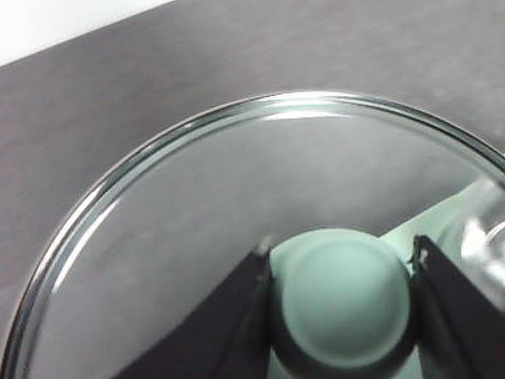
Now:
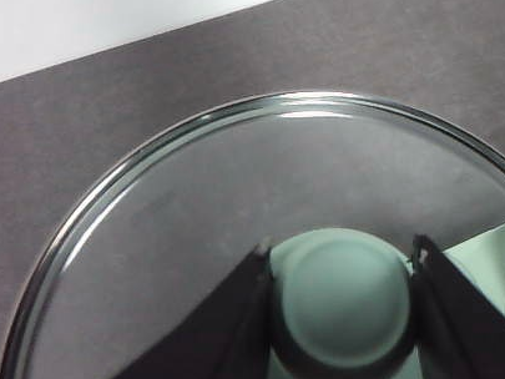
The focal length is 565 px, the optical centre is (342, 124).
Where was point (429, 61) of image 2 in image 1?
[336, 55]
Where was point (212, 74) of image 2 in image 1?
[100, 90]
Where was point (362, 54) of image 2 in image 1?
[264, 53]
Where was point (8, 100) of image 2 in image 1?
out of view
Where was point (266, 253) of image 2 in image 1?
on the gripper
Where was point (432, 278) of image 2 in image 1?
on the gripper
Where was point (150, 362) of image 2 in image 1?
on the gripper
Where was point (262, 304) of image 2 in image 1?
on the gripper
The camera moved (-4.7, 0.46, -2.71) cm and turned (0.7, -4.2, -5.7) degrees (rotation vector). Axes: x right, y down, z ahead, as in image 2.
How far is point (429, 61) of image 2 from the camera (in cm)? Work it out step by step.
Match in image 1: (336, 55)
Lens distortion: small
Corrected for the turn = (336, 55) rotated by (-0.7, 4.2, 5.7) degrees = (384, 64)
Shift in x = 384 - 429 = -45 px
Pixels from centre = 384 - 342 = 42 px
Depth = (focal length * move right - pixels from centre * move ahead) / shift = (565 * (-4.7) - 42 * (-2.71)) / (-45) = (-2655.5 - (-113.82)) / (-45) = -2541.68 / (-45) = 56.5 cm
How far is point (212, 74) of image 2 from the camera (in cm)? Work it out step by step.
Match in image 1: (100, 90)
Lens distortion: small
Corrected for the turn = (100, 90) rotated by (-0.7, 4.2, 5.7) degrees = (152, 77)
Shift in x = 152 - 212 = -60 px
Pixels from centre = 152 - 342 = -190 px
Depth = (focal length * move right - pixels from centre * move ahead) / shift = (565 * (-4.7) - (-190) * (-2.71)) / (-60) = (-2655.5 - 514.9) / (-60) = -3170.4 / (-60) = 52.8 cm
